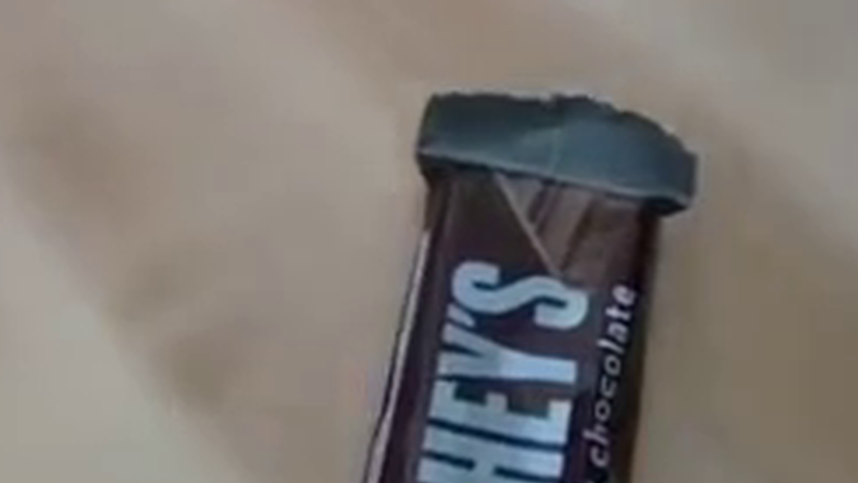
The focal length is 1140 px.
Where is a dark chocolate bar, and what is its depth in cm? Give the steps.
Pixel: (506, 393)
Opposite edges: (402, 333), (640, 372)
Size in pixels = sqrt((640 - 402)**2 + (372 - 333)**2) = 241 px
Actual size ~ 2.6 cm
Depth = focal length * actual size / size in pixels = 1140 * 2.6 / 241 = 12.3 cm
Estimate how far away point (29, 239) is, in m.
0.129
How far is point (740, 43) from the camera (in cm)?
14.8
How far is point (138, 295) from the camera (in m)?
0.127
